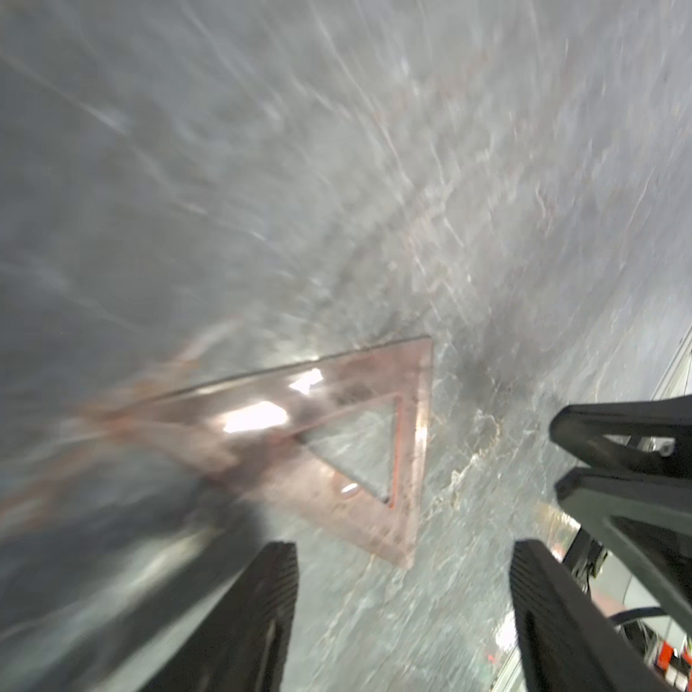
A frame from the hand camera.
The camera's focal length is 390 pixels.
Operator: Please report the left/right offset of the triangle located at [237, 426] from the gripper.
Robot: 36 mm left
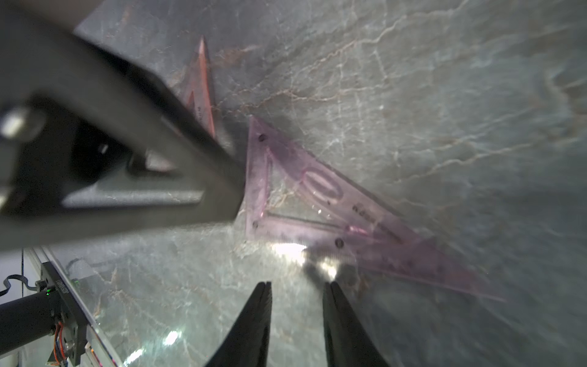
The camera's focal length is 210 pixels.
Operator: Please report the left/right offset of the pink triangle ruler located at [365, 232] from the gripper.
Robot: 32 mm right
